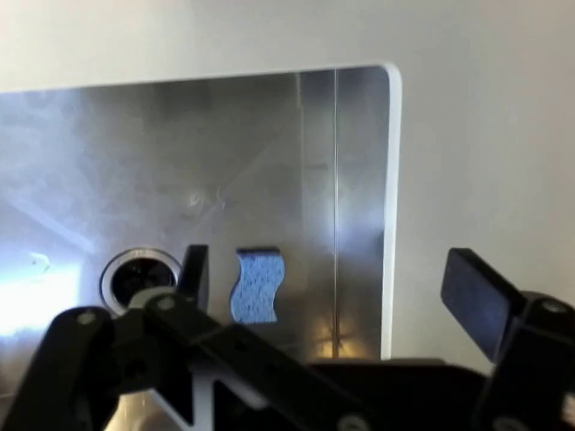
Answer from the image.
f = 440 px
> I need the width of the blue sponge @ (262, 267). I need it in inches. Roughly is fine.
2 in.
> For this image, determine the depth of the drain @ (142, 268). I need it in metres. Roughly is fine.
0.61 m.
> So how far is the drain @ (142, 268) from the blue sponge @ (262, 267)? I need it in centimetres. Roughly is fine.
17 cm.
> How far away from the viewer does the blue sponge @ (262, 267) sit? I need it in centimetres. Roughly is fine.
62 cm.
